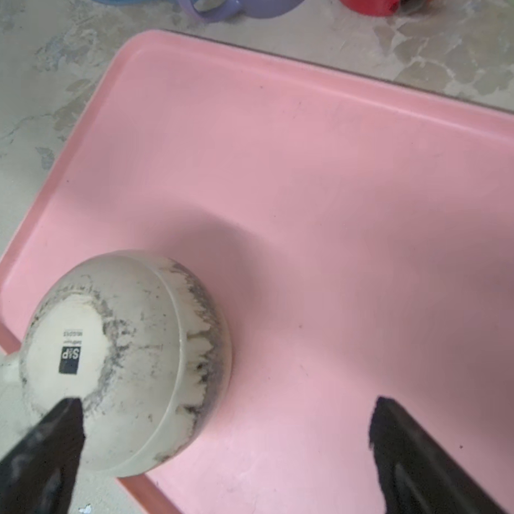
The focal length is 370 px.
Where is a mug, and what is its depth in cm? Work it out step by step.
Position in the image: (127, 362)
Edge pixels: (50, 290), (199, 428)
Apparent span = sqrt((199 - 50)^2 + (428 - 290)^2) = 203 px
Actual span: about 9.0 cm
Depth = focal length * actual span / apparent span = 370 * 9.0 / 203 = 16.4 cm
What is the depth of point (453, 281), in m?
0.192
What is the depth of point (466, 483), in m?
0.067
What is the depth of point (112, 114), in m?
0.323
